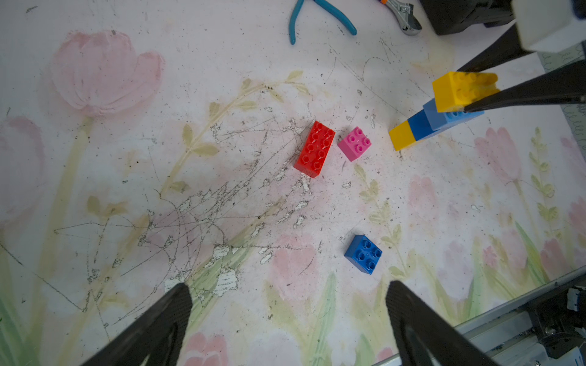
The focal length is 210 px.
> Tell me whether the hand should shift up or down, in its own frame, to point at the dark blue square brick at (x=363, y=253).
down
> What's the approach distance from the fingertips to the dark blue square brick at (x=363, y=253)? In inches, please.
4.6 in
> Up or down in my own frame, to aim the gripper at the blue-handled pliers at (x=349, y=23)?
up
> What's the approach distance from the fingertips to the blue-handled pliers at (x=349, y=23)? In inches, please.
13.7 in
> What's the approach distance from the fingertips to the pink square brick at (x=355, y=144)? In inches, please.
8.2 in
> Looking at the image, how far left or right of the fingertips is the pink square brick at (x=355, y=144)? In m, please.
right 0.091 m
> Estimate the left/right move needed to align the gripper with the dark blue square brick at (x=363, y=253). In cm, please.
right 8.8 cm
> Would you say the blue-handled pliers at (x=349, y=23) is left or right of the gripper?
right
